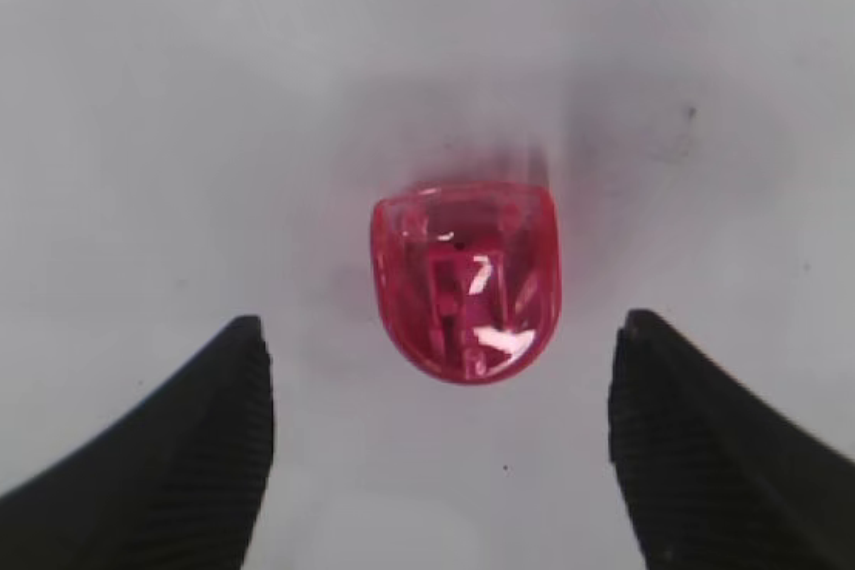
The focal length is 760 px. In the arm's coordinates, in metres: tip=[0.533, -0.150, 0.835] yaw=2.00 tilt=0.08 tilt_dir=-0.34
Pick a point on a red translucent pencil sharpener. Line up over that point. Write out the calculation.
Red translucent pencil sharpener: pixel (466, 271)
Going straight down, the gripper lands at: (441, 247)
Offset right in the image ≈ 0.004 m
Offset up in the image ≈ -0.005 m
Image right, in the arm's axes = (cos(yaw), sin(yaw)) = (cos(2.00), sin(2.00)) = (-0.416, 0.909)
Image up, in the arm's axes = (-sin(yaw), cos(yaw)) = (-0.909, -0.416)
Move = offset right × image right + offset up × image up = 0.004 × (-0.416, 0.909) + (-0.005) × (-0.909, -0.416) = (0.003, 0.006) m
New position = tip + move = (0.533, -0.150) + (0.003, 0.006) = (0.536, -0.144) m
Length of the move = √(0.003² + 0.006²) = 0.007 m
Lined up to begin with (within 0.02 m)? 0.007 < 0.02, so yes
